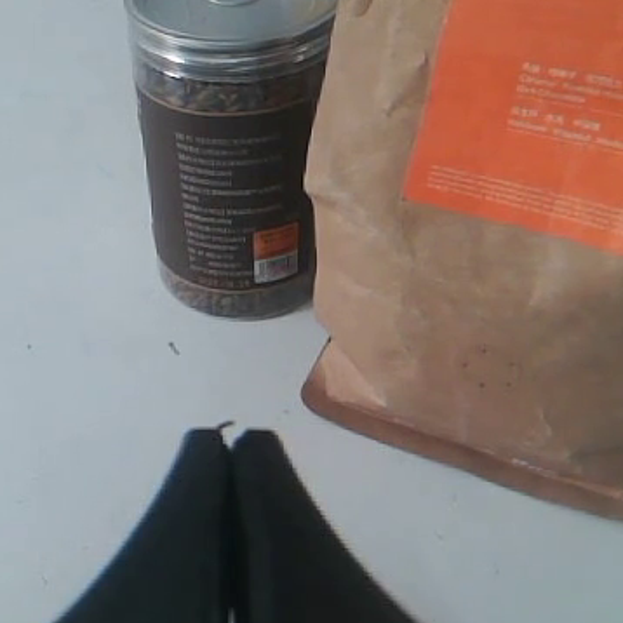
### Which side of the kraft pouch would you tap to send it away from the middle of the picture, right or left?
A) right
B) left
B)

### If this photo were printed as a transparency, would the kraft pouch appear on the right or left when viewed face-down?
A) left
B) right
A)

